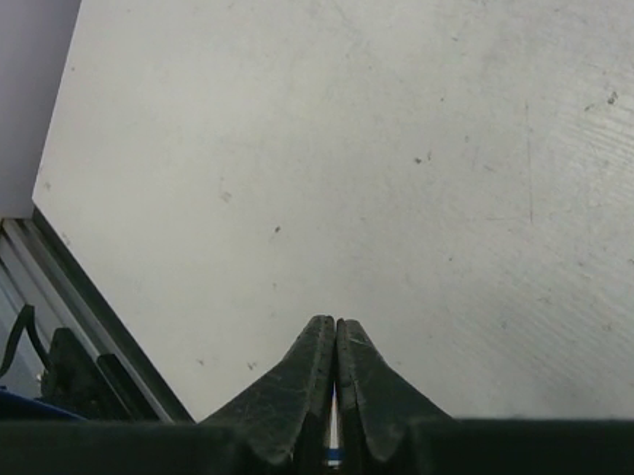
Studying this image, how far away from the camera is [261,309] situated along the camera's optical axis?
0.331m

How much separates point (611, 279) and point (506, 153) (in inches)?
2.55

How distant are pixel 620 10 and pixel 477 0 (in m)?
0.062

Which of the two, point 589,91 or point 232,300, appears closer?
point 589,91

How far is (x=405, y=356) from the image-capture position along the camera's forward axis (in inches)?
10.18

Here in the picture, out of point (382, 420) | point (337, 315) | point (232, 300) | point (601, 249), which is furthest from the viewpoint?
point (232, 300)

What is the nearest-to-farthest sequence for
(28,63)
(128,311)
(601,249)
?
(601,249)
(128,311)
(28,63)

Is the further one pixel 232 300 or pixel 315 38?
pixel 232 300

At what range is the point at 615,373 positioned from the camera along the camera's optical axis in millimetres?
195

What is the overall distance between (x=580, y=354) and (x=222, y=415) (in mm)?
166

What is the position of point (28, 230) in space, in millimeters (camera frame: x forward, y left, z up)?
(587, 289, 6)

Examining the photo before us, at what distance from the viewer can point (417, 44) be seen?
266 mm

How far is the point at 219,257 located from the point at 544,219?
20.8cm

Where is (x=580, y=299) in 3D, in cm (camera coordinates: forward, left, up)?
(20.6, -9.7, -2.3)

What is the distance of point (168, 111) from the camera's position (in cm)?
41.3

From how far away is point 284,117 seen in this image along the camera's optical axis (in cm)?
32.7

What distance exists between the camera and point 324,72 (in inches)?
12.11

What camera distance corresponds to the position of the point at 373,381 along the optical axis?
97mm

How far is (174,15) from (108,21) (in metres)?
0.102

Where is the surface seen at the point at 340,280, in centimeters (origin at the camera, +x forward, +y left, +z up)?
(28.9, -1.2, -2.2)

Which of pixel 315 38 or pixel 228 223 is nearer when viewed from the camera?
pixel 315 38

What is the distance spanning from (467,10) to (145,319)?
0.300 metres

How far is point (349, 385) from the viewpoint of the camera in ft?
0.318
